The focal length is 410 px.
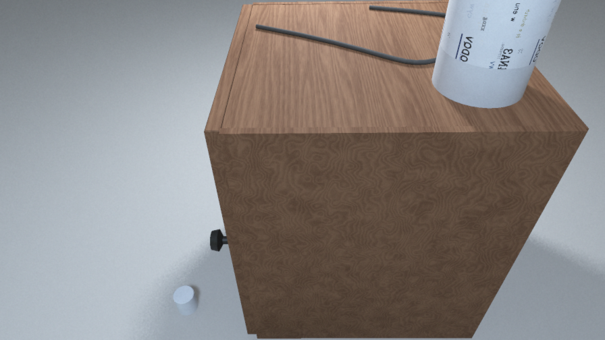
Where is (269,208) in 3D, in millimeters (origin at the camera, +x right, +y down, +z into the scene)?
(-34, 40, 422)

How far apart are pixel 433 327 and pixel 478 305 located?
0.250 ft

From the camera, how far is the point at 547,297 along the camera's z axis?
2.156 feet

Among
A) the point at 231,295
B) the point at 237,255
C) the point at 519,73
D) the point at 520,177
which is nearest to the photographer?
the point at 519,73

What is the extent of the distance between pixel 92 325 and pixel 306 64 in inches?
20.31

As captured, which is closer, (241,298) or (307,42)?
(307,42)

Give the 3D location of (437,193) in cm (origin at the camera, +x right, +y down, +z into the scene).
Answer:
(13.4, 2.4, 40.6)

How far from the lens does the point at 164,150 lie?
0.946 metres

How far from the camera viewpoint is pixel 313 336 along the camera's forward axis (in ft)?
1.993

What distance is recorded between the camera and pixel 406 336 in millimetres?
607

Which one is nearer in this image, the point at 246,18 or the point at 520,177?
the point at 520,177

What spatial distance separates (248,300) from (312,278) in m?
0.104

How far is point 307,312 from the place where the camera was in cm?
56.0

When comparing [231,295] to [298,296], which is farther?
[231,295]

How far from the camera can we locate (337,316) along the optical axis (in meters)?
0.569

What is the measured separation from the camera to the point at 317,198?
412 millimetres

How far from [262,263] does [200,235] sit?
30.9 cm

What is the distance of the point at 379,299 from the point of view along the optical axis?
0.539 meters

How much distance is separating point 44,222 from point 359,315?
0.623 m

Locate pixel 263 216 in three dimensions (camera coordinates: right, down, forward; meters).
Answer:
(-0.041, 0.048, 0.430)

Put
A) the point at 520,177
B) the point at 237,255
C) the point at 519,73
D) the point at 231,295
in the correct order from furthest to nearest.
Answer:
the point at 231,295
the point at 237,255
the point at 520,177
the point at 519,73

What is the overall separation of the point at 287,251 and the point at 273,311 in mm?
136

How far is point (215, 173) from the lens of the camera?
1.302ft
